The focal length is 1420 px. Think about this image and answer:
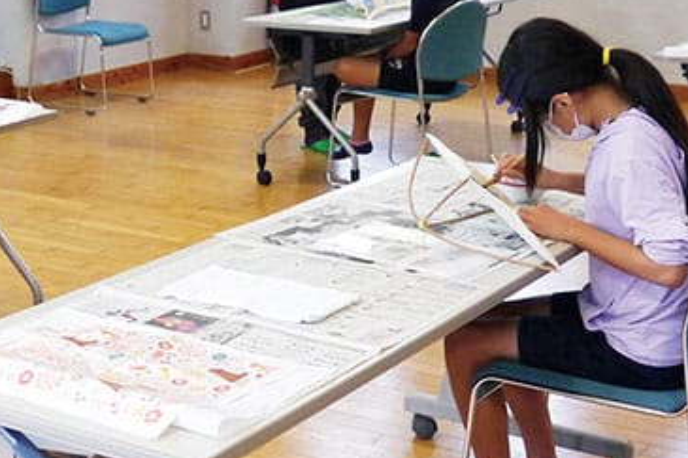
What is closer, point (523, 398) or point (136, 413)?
point (136, 413)

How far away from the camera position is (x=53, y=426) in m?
1.84

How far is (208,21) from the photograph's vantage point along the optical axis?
29.1ft

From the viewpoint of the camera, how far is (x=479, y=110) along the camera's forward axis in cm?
791

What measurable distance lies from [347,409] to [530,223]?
1296 millimetres

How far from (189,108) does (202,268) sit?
5.28 metres

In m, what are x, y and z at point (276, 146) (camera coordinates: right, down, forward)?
(-0.33, -0.40, 6.83)

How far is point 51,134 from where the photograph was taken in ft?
23.0

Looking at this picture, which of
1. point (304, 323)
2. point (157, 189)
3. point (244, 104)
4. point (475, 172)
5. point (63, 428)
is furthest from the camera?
point (244, 104)

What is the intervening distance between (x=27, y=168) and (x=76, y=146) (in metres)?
0.49

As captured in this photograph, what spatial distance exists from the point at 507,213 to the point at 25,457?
3.24 ft

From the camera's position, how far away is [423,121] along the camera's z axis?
6506 mm

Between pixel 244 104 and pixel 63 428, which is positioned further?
pixel 244 104

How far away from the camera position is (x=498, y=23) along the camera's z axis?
8645 mm

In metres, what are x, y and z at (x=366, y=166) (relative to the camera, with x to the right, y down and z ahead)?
(0.10, -0.28, 6.48)

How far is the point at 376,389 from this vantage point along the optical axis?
3.89 m

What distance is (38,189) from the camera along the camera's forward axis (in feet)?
19.4

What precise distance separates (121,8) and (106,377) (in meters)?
6.62

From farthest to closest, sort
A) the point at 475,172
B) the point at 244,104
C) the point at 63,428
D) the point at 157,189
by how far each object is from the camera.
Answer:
the point at 244,104 > the point at 157,189 > the point at 475,172 > the point at 63,428

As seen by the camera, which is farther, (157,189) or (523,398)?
(157,189)

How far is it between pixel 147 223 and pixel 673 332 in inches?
119

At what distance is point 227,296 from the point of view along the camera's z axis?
2372mm

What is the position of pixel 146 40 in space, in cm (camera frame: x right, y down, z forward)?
(-116, -111, 830)
